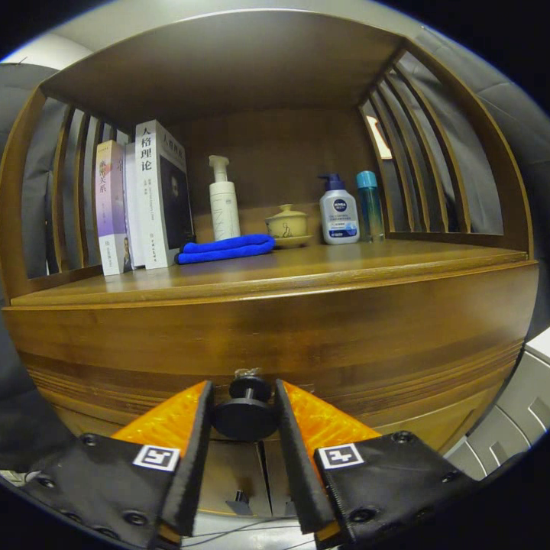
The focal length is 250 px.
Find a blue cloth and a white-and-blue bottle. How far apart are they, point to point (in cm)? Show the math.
Blue cloth: pixel (249, 245), depth: about 34.7 cm
White-and-blue bottle: pixel (337, 203), depth: about 37.9 cm
Difference in the image plane: about 17.5 cm
Depth difference = 37.9 - 34.7 = 3.2 cm
Total distance = sqrt(difference in the image plane^2 + depth difference^2) = sqrt(17.5^2 + 3.2^2) = 17.8 cm
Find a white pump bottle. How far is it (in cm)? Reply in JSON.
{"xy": [221, 188], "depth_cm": 38.4}
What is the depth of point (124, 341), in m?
0.15
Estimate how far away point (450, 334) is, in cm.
12.4
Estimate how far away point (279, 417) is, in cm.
10.8
